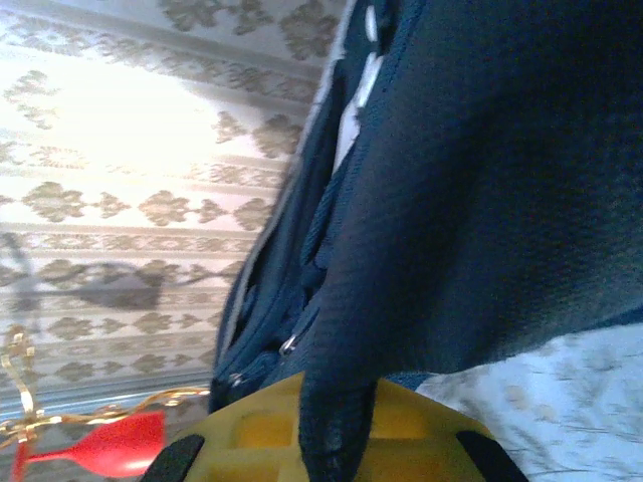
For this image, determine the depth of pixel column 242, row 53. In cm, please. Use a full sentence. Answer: The range from the camera to pixel column 242, row 53 is 45.3 cm.
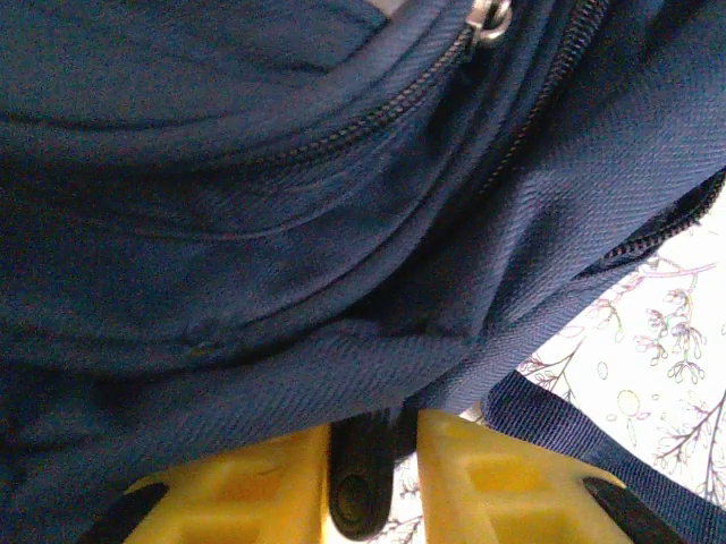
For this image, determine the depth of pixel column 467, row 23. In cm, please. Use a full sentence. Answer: The range from the camera to pixel column 467, row 23 is 6.9 cm.
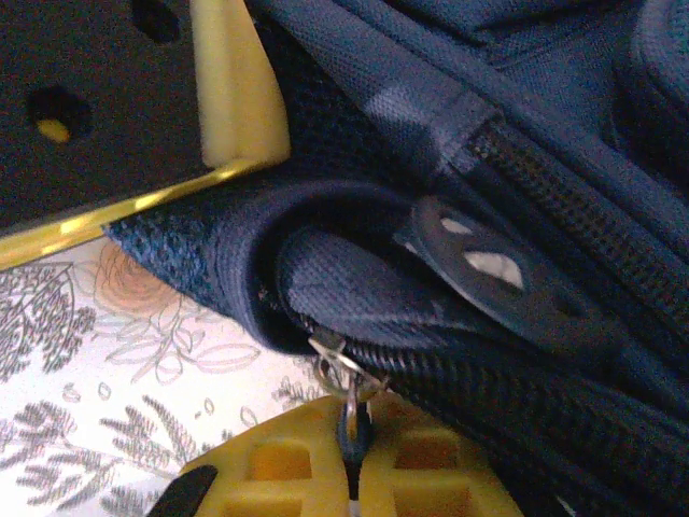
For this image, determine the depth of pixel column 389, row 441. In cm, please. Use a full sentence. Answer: The range from the camera to pixel column 389, row 441 is 7.0 cm.
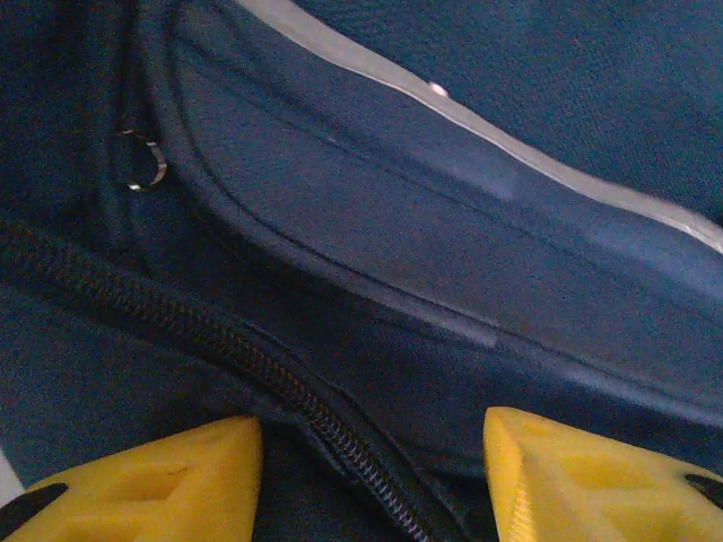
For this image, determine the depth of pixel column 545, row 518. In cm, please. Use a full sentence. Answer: The range from the camera to pixel column 545, row 518 is 6.3 cm.
